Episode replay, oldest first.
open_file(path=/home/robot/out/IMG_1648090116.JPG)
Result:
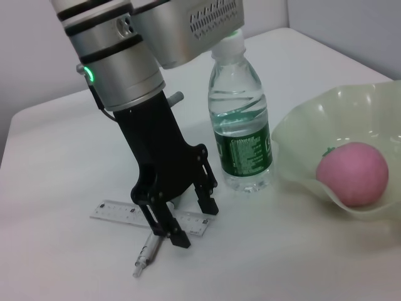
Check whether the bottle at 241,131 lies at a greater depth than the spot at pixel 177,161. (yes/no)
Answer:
yes
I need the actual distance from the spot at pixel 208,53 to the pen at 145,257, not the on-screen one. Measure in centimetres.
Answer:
52.7
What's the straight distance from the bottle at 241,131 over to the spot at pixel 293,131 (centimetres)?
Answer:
8.6
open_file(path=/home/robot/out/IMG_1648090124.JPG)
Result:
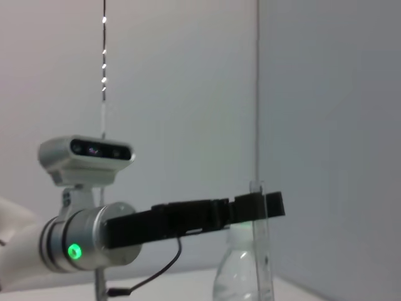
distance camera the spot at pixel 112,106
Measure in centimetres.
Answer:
80.5
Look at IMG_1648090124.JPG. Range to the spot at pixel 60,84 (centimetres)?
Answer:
76.2
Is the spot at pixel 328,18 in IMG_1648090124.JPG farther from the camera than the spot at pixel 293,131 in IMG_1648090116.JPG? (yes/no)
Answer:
yes
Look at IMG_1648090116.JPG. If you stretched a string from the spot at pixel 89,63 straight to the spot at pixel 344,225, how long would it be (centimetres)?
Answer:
27.3
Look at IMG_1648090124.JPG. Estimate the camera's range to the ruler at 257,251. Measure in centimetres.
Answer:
39.6
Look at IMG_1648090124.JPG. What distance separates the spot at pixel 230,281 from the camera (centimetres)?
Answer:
39.2
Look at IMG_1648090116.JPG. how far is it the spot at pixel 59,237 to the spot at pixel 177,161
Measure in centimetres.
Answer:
20.0
